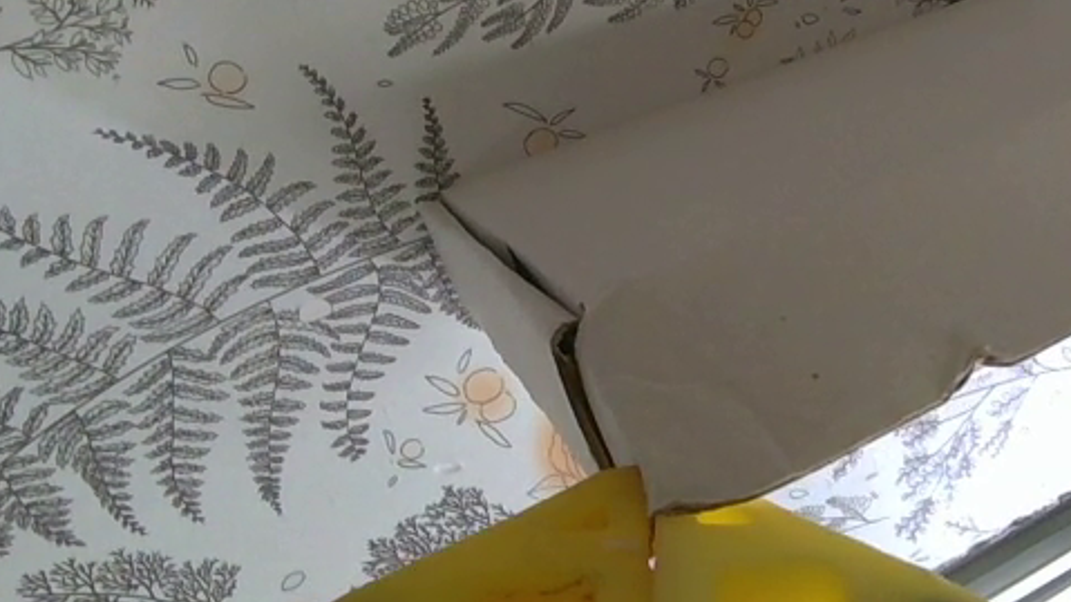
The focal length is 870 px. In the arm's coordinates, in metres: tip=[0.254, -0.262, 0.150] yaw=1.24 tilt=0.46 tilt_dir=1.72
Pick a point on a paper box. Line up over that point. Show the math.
Paper box: pixel (732, 285)
Going straight down, the gripper lands at: (474, 281)
Gap right in the picture ≈ 0.022 m
Gap up in the picture ≈ 0.015 m
Picture right, in the arm's axes = (cos(yaw), sin(yaw)) = (cos(1.24), sin(1.24)) = (0.325, 0.946)
Picture up, in the arm's axes = (-sin(yaw), cos(yaw)) = (-0.946, 0.325)
Move = gap right × picture right + gap up × picture up = 0.022 × (0.325, 0.946) + 0.015 × (-0.946, 0.325) = (-0.007, 0.026) m
Goal = tip + move = (0.254, -0.262) + (-0.007, 0.026) = (0.247, -0.236) m
Distance to move = √((-0.007)² + 0.026²) = 0.027 m
Lined up already (within 0.02 m)? 0.027 ≥ 0.02, so no
